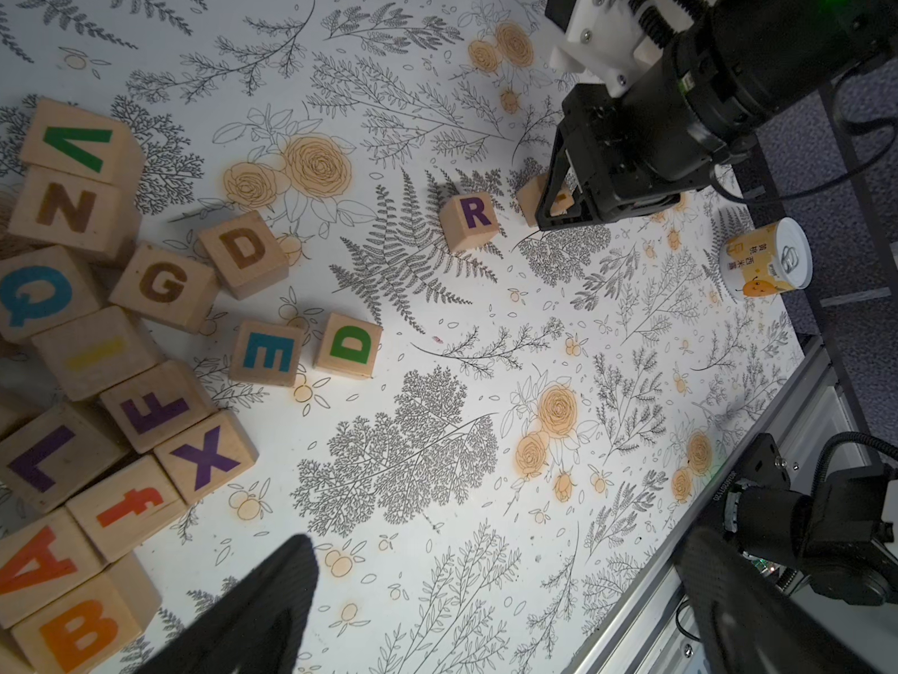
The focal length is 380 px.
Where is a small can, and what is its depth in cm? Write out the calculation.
Pixel: (768, 255)
Edges: (758, 228), (772, 294)
Size in the image = sqrt((772 - 758)^2 + (294 - 228)^2) = 67 px
True size ≈ 7.0 cm
Distance = focal length * true size / size in the image = 380 * 7.0 / 67 = 39.7 cm
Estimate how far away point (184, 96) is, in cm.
21.6
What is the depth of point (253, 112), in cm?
23.2
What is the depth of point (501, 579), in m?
0.268
